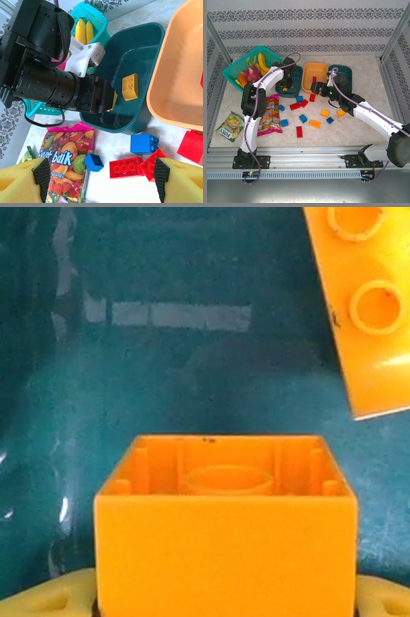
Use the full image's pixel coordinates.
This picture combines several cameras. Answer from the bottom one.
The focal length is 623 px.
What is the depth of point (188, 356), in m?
0.133
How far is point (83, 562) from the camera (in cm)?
14.3
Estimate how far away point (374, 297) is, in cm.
10.6
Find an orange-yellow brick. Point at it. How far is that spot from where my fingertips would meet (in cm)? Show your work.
Where the fingertips would meet: pixel (228, 607), depth ≈ 9.4 cm
Orange-yellow brick: pixel (226, 581), depth ≈ 7.5 cm
Ahead = object depth - fingertip depth = 7.5 - 9.4 = -1.9 cm
Right of the fingertips ≈ 0.0 cm
Down from the fingertips ≈ -1.0 cm
Distance = √(ahead² + right² + down²) = √((-1.9)² + 0.0² + (-1.0)²) = 2.1 cm
